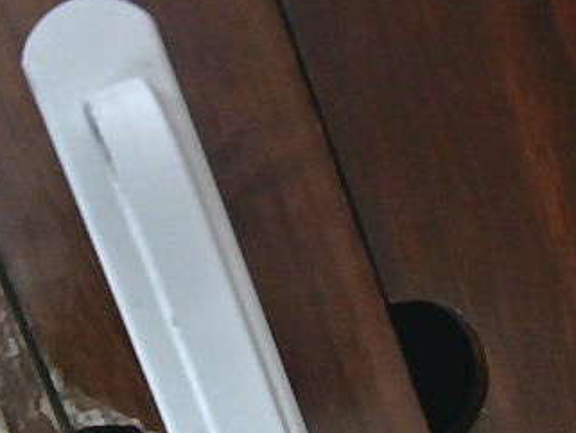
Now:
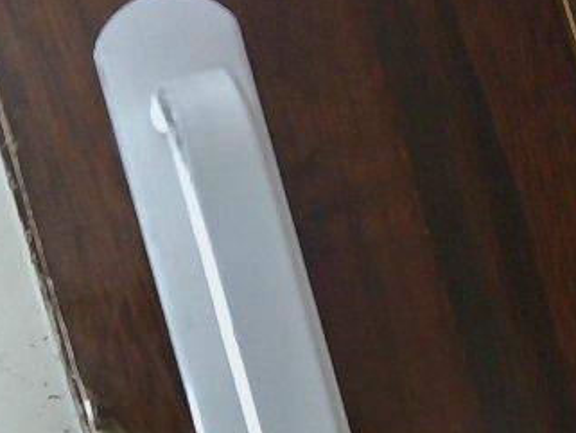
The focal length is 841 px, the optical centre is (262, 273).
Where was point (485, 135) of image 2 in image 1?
[540, 27]
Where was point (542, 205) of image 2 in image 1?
out of view
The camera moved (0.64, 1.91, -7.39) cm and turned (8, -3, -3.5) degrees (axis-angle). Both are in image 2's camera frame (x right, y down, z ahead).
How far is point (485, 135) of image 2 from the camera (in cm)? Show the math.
Match in image 1: (540, 27)
Lens distortion: small
Corrected for the turn = (540, 27) rotated by (-8, 3, 3.5) degrees = (592, 165)
Disparity in x = 592 - 485 = 107 px
Pixels from centre = 592 - 262 = 330 px
Depth = (focal length · move right - pixels from centre · move ahead) / disparity = (841 · 0.64 - 330 · (-7.39)) / 107 = (538.24 - (-2438.7)) / 107 = 2976.94 / 107 = 27.8 cm
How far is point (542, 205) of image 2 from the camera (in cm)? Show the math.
Match in image 1: out of view, so can't triangulate
Depth ≈ 27.9 cm
